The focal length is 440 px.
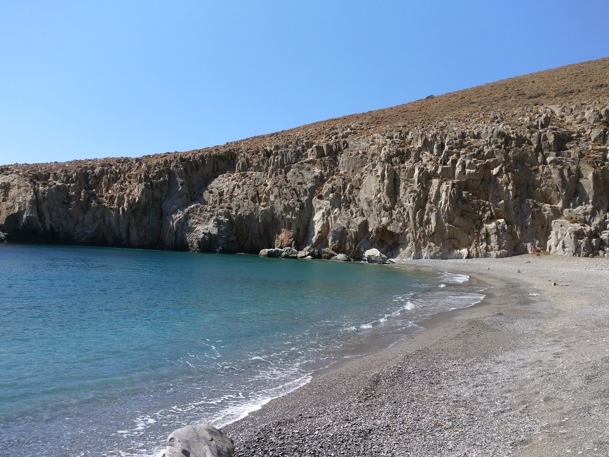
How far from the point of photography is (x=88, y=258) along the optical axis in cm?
4288

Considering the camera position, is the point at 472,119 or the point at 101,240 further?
the point at 101,240

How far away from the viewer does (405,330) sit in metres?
14.2

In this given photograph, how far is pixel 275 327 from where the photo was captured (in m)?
14.9

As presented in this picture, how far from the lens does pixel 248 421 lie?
277 inches

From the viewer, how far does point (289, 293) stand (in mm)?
23081

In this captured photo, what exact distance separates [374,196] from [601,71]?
130 ft

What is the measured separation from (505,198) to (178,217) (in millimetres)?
40465

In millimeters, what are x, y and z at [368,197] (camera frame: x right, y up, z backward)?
(7287, 3573, -49913)

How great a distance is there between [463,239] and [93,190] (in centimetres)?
5217

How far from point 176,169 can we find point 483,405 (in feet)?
198

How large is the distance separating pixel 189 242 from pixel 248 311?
43.0m

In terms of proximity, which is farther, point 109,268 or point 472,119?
point 472,119

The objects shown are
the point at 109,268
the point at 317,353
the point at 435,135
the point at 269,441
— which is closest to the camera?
the point at 269,441

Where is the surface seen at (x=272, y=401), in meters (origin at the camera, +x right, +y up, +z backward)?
(-0.58, -3.18, -8.00)

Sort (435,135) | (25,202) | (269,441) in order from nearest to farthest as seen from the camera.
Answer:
(269,441), (435,135), (25,202)

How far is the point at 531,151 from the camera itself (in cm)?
4470

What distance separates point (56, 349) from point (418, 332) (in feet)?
34.2

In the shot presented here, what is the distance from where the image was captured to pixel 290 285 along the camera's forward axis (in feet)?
88.1

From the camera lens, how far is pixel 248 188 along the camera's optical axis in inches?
2268

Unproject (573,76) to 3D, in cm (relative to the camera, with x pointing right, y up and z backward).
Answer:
(3827, 2154, -6187)

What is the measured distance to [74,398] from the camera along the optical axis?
826 cm

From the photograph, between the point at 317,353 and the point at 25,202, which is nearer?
the point at 317,353
